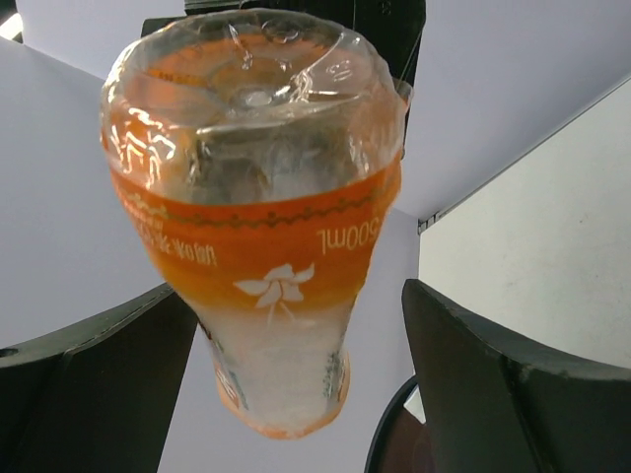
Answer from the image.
Checking: how far is point (560, 449) from my camera right now? Roughly is fine.
2 inches.
What's the depth to point (440, 435)? Roughly is fine.
4 inches.
From where this photo was taken, how far away is point (455, 427)? Roughly is fine.
4 inches.
Point (491, 429) to point (569, 185), how far? Roughly is fine.
24 inches.
Find the distance between point (578, 88) and the camera. Roughly is fine.
25 inches.
Looking at this photo, what's the depth of point (491, 429)? Roughly is fine.
3 inches.
What's the distance from my viewpoint to point (569, 185)? Roughly is fine.
22 inches.
